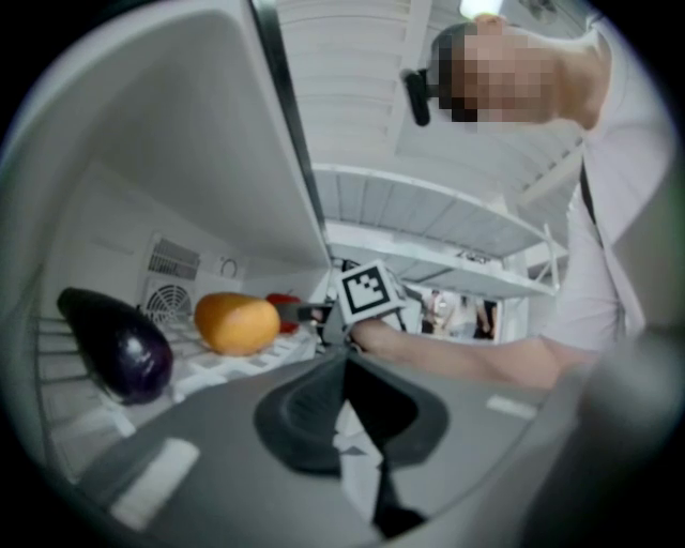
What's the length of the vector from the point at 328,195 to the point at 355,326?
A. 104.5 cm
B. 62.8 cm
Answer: A. 104.5 cm
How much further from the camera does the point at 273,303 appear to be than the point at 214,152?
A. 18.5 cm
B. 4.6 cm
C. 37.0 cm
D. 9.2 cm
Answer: A. 18.5 cm
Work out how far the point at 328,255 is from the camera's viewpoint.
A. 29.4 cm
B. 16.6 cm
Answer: A. 29.4 cm
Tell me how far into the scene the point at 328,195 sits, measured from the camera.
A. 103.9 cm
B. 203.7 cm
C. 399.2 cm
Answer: A. 103.9 cm
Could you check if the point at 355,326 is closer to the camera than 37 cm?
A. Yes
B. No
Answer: A. Yes
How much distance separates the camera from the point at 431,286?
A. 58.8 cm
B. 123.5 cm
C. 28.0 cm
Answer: B. 123.5 cm
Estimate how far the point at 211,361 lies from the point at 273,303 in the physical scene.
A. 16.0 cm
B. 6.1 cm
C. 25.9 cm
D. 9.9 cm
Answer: A. 16.0 cm
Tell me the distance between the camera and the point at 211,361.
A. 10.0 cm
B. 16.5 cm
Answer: A. 10.0 cm
